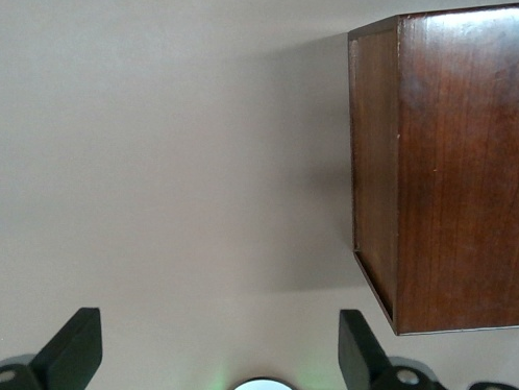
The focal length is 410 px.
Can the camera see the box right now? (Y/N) Y
